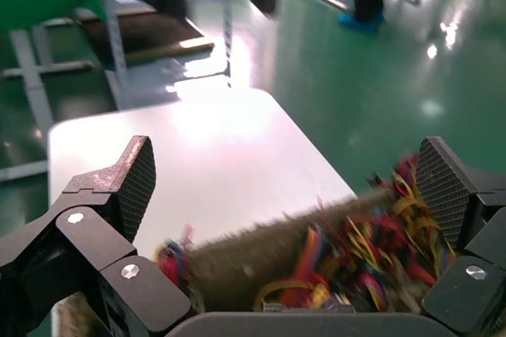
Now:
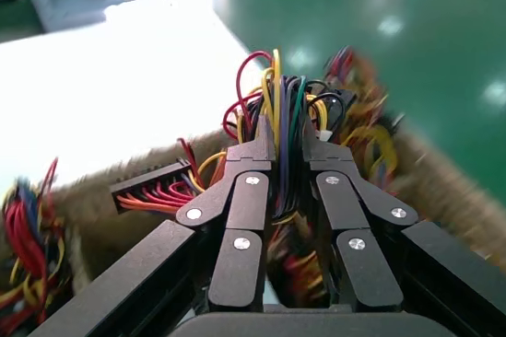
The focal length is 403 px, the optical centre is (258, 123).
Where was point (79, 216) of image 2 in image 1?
[200, 274]
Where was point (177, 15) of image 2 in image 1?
[244, 97]
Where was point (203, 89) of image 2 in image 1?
[267, 167]
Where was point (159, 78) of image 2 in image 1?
[229, 154]
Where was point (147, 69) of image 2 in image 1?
[218, 145]
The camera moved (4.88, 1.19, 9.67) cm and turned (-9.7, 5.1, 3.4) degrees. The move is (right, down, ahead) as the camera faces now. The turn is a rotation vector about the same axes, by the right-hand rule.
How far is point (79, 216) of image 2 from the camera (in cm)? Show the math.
Same point in image 1: (200, 274)
Lens distortion: small
Corrected for the turn = (200, 274) rotated by (9.7, -5.1, -3.4) degrees = (173, 206)
Disparity in x = 173 − 79 = 94 px
Pixels from centre = 173 − 258 = -85 px
Depth = (focal length × move right − pixels from centre × move ahead) / disparity = (403 × 4.88 − (-85) × 9.67) / 94 = (1966.64 − (-821.95)) / 94 = 2788.59 / 94 = 29.7 cm
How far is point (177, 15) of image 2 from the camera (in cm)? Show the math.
Same point in image 1: (244, 97)
Lens distortion: small
Corrected for the turn = (244, 97) rotated by (9.7, -5.1, -3.4) degrees = (203, 29)
Disparity in x = 203 − 177 = 26 px
Pixels from centre = 203 − 258 = -55 px
Depth = (focal length × move right − pixels from centre × move ahead) / disparity = (403 × 4.88 − (-55) × 9.67) / 26 = (1966.64 − (-531.85)) / 26 = 2498.49 / 26 = 96.1 cm
